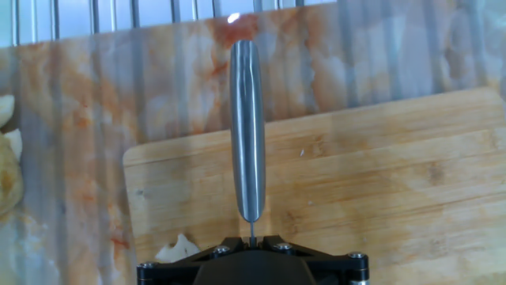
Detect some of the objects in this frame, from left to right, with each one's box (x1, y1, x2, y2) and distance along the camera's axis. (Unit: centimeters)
- white food piece: [0, 95, 14, 127]; 33.1 cm
- yellow potato: [0, 135, 24, 215]; 31.9 cm
- white food piece: [4, 129, 23, 162]; 32.4 cm
- wooden cutting board: [124, 89, 506, 284]; 30.9 cm
- white food piece: [155, 234, 200, 263]; 31.1 cm

